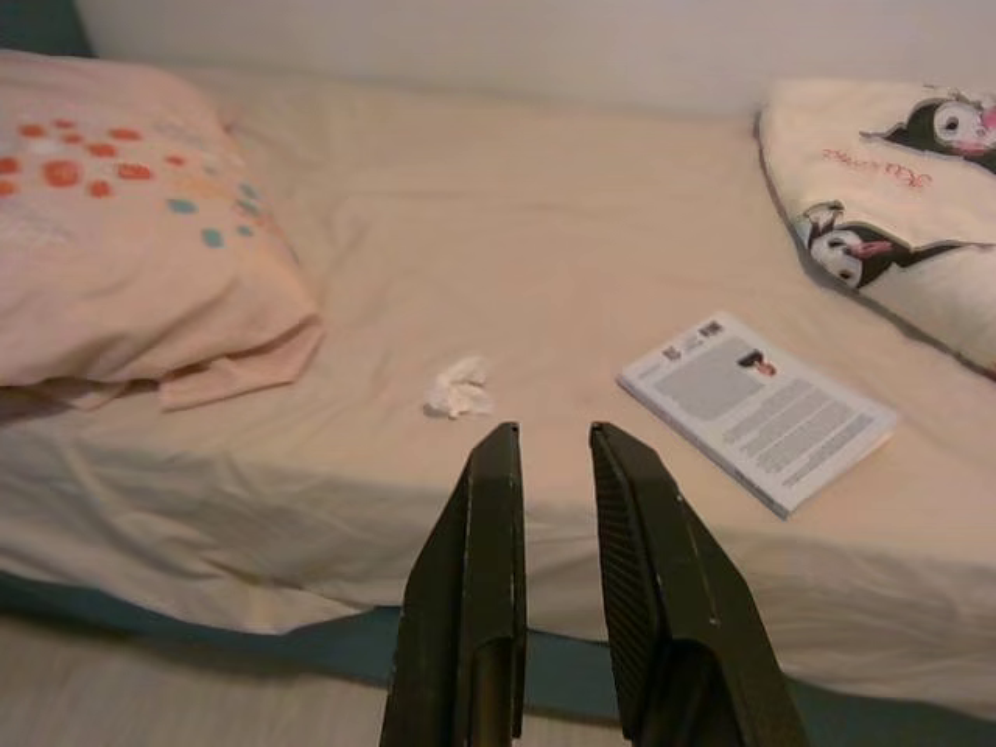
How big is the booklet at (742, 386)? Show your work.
True size ~ 19.3 cm
Edge pixels: (681, 336), (843, 470)
Size in pixels = sqrt((843 - 681)**2 + (470 - 336)**2) = 210 px
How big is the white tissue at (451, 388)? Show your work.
True size ~ 5.1 cm
Edge pixels: (428, 391), (482, 385)
Size in pixels = sqrt((482 - 428)**2 + (391 - 385)**2) = 54 px
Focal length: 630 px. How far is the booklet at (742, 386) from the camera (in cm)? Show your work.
Depth = focal length * true size / size in pixels = 630 * 19.3 / 210 = 57.9 cm
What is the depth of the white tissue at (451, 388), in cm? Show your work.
Depth = focal length * true size / size in pixels = 630 * 5.1 / 54 = 59.5 cm
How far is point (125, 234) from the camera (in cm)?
55.7
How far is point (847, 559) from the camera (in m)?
0.47
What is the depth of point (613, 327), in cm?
66.6
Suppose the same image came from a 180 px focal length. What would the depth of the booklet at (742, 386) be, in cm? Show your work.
Depth = focal length * true size / size in pixels = 180 * 19.3 / 210 = 16.5 cm
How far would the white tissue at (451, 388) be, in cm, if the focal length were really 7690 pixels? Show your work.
Depth = focal length * true size / size in pixels = 7690 * 5.1 / 54 = 726.3 cm
